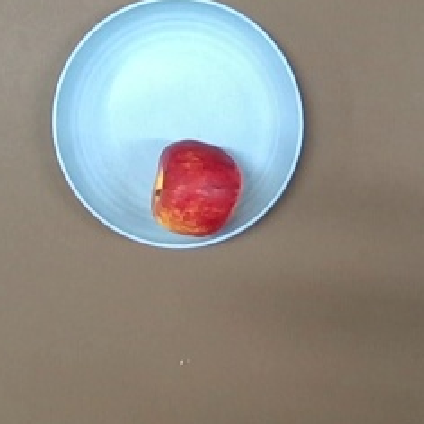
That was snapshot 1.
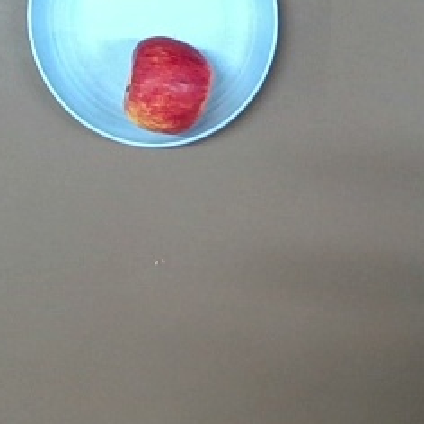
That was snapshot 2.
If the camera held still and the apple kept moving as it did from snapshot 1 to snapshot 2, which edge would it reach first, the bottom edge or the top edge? The top edge
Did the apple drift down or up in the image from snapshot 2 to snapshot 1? Down
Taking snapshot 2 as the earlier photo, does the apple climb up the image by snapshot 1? No
